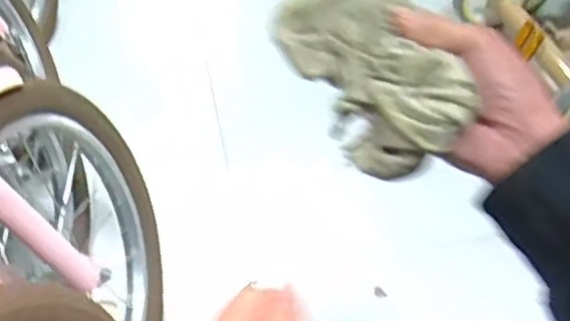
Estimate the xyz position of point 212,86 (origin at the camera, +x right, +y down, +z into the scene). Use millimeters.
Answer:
(-144, -146, 1344)

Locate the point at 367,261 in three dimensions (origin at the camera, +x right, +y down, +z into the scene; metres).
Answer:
(0.123, 0.150, 0.996)

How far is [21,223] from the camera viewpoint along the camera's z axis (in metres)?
0.63

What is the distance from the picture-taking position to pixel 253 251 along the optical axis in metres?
1.10

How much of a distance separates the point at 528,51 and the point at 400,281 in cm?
60.8

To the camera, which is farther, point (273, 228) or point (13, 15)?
point (13, 15)

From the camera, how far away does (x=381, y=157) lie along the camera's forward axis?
37.3cm

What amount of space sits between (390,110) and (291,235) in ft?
2.35

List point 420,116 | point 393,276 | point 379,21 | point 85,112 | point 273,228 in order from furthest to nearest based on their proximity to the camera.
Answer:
point 273,228 → point 393,276 → point 85,112 → point 379,21 → point 420,116

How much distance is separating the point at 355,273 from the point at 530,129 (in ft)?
2.27

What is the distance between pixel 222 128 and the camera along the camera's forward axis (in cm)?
127.4

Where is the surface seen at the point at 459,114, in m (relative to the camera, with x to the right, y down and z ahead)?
(0.091, -0.024, 0.346)

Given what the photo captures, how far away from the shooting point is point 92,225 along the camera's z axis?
40.31 inches

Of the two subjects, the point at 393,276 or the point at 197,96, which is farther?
the point at 197,96

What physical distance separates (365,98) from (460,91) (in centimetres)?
5.8

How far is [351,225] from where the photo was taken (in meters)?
0.99

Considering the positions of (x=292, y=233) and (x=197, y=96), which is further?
(x=197, y=96)

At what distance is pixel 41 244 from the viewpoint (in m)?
0.65

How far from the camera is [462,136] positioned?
0.36 metres

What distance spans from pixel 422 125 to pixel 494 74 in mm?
49

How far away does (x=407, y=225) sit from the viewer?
93.3cm

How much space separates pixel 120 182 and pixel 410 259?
41.2cm

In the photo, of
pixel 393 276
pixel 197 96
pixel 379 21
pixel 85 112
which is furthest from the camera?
pixel 197 96
